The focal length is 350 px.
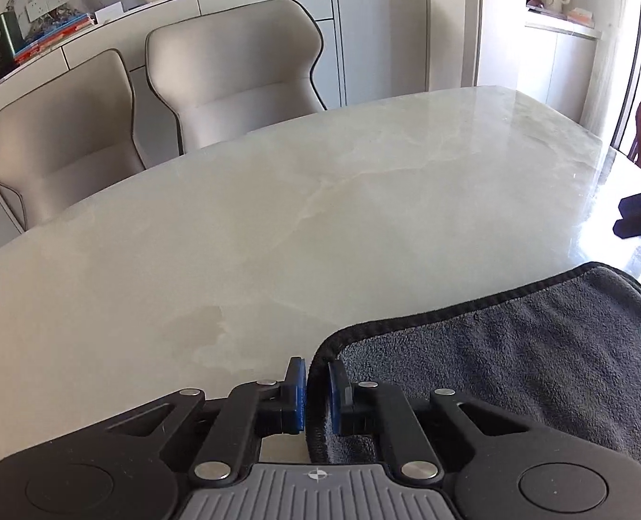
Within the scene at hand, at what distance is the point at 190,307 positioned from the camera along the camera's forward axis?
0.728ft

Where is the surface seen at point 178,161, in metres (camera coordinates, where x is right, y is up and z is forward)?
(-0.158, 0.113, 0.365)

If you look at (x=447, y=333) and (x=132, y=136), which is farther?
(x=132, y=136)

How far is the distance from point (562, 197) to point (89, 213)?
0.477m

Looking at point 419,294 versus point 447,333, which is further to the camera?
point 419,294

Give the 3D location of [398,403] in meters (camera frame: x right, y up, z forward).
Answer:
(0.021, -0.038, 0.088)

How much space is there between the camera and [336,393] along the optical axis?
0.104 metres

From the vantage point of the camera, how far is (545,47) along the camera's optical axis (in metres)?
1.193

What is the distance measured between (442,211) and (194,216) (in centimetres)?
20.5

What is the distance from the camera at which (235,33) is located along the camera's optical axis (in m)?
0.750

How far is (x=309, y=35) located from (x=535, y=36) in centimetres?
113.3

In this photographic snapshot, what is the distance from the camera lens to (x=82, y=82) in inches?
24.91

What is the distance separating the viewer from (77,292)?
0.242 metres

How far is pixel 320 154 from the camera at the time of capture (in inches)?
13.33

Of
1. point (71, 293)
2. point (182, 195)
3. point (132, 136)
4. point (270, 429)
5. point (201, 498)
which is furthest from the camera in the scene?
point (132, 136)

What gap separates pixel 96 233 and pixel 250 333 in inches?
8.25

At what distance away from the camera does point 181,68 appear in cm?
72.8

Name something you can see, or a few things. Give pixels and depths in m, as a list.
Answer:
- dark grey towel [527,358]: 0.166 m
- white sideboard [79,43]: 0.677 m
- marble table [267,231]: 0.267 m
